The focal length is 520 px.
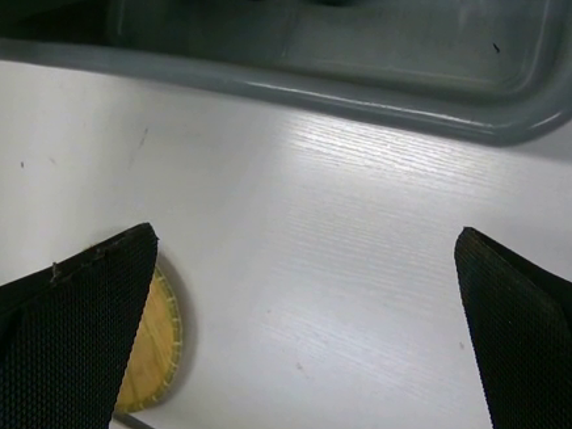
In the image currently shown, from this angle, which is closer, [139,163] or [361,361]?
[361,361]

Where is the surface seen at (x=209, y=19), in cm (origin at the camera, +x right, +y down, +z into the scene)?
(-7.5, -19.1, 49.5)

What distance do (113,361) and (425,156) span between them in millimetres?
325

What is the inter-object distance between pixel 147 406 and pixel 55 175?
0.934ft

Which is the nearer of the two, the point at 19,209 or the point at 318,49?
the point at 318,49

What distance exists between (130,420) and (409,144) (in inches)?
16.54

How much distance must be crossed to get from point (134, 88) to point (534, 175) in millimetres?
408

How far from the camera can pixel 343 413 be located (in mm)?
455

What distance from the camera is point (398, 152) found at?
414mm

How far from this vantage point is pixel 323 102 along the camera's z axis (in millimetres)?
291

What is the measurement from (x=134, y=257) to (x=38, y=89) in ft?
1.909

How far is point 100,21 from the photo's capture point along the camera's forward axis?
54.3 cm

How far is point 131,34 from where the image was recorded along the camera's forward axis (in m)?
0.545

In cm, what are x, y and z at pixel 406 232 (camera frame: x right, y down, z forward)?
(9.8, 1.5, 41.6)

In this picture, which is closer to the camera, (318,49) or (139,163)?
(318,49)

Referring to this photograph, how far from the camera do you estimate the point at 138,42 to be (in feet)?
1.774

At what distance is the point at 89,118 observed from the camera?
0.591m

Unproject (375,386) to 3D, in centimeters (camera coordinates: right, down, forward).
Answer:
(7.6, 14.3, 43.8)

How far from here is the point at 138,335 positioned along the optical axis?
0.564 m

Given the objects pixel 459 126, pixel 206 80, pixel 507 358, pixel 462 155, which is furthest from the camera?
pixel 462 155

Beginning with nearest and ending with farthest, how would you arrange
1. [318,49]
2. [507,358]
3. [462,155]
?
[507,358] < [462,155] < [318,49]

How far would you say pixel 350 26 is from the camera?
423 mm

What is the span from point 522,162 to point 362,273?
15.7 centimetres
